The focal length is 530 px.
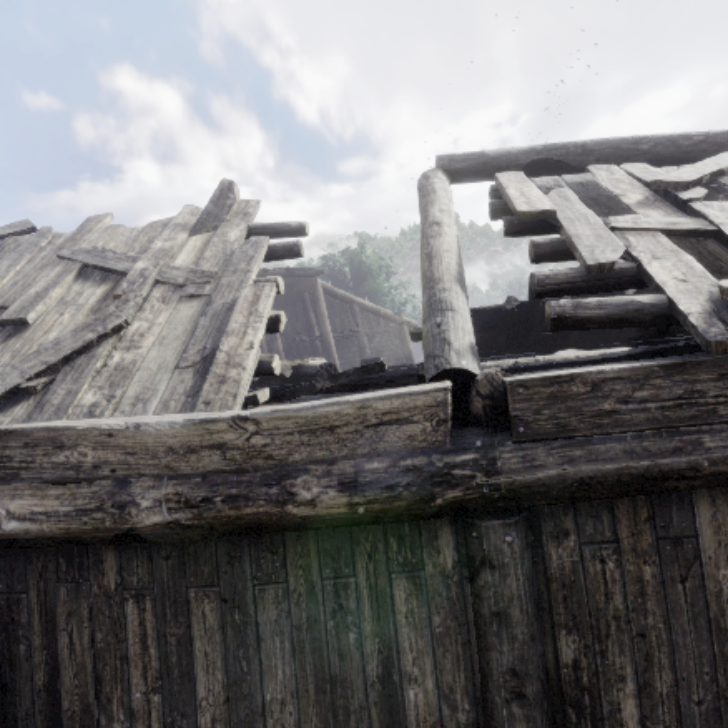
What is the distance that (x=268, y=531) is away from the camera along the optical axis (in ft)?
11.8

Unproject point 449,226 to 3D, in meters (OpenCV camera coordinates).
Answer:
(1.01, -1.59, 6.24)

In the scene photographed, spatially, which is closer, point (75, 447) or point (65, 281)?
point (75, 447)

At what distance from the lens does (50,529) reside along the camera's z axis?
3726 mm

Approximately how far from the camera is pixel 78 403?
5.10 meters

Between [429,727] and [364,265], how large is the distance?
4427cm

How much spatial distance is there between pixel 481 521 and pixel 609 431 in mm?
990

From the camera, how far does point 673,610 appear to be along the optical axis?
3175 mm

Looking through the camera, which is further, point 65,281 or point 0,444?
point 65,281

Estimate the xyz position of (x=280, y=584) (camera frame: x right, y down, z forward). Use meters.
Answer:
(-0.57, 1.51, 3.59)

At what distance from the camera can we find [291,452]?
3.57 meters

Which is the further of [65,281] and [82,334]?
[65,281]

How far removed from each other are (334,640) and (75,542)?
6.37 feet

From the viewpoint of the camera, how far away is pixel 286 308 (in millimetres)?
24359

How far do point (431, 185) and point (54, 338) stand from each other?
199 inches

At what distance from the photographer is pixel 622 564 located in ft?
10.6

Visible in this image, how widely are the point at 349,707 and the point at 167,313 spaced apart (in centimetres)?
442

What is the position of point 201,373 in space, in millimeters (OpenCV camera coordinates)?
(-1554, 99, 5234)

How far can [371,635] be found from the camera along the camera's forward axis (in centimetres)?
346

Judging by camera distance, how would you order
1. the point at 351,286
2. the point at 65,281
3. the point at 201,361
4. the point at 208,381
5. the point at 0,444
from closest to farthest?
the point at 0,444 < the point at 208,381 < the point at 201,361 < the point at 65,281 < the point at 351,286

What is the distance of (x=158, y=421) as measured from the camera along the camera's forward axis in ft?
12.5

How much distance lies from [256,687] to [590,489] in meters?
2.60

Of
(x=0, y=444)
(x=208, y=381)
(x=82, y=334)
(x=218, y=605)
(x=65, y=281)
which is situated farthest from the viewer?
(x=65, y=281)
